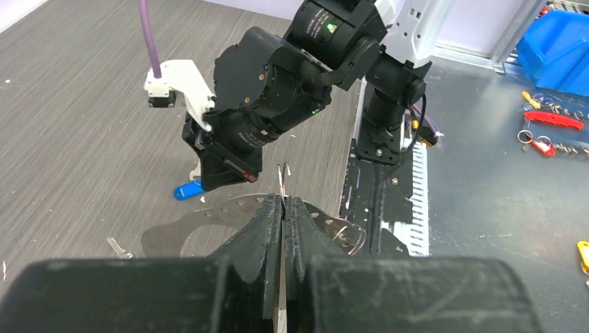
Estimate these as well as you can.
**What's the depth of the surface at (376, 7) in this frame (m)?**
~0.299 m

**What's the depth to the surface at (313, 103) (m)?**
~0.336 m

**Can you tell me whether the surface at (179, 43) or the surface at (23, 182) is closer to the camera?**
the surface at (23, 182)

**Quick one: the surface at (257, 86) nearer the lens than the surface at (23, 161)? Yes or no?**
yes

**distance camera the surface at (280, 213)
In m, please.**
~0.120 m

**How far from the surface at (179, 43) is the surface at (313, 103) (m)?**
~0.485 m

